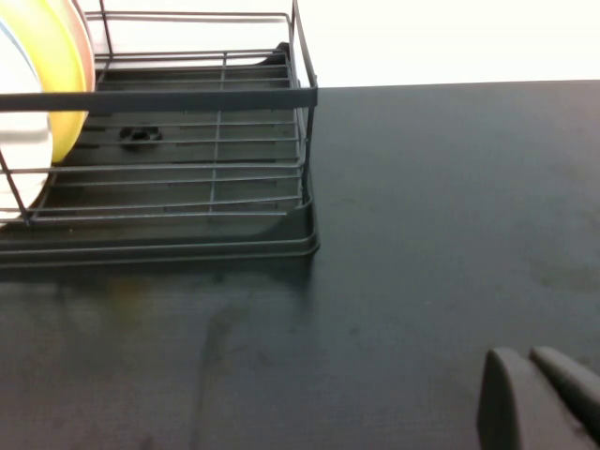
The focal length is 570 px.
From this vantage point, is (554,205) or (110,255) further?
(554,205)

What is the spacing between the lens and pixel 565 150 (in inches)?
20.42

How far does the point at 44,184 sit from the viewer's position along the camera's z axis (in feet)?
1.452

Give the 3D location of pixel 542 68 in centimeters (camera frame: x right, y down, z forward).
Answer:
(29.0, -20.0, 68.0)

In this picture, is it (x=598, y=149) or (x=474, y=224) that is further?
(x=598, y=149)

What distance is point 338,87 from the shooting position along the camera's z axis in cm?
60.3

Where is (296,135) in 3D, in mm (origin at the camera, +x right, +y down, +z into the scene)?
(-1, -93, 519)

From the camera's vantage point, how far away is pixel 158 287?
38.7 centimetres

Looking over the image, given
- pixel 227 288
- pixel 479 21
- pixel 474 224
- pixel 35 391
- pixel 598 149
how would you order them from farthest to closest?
1. pixel 479 21
2. pixel 598 149
3. pixel 474 224
4. pixel 227 288
5. pixel 35 391

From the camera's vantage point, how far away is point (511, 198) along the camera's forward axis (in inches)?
18.37

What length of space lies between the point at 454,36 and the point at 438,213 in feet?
0.974

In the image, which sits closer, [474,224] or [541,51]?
[474,224]

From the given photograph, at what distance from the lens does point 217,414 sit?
12.54 inches

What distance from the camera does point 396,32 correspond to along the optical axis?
64.1 centimetres

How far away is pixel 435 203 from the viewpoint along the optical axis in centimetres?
45.9

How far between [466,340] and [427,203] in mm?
135

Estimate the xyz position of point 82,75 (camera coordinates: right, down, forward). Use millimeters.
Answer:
(-161, -121, 427)

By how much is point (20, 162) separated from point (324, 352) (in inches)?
9.79

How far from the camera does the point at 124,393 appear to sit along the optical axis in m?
0.327

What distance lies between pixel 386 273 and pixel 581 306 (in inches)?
5.12

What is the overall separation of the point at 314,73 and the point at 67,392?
243 millimetres

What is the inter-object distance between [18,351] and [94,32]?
40.4cm

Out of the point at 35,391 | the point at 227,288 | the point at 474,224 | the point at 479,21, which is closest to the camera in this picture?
the point at 35,391
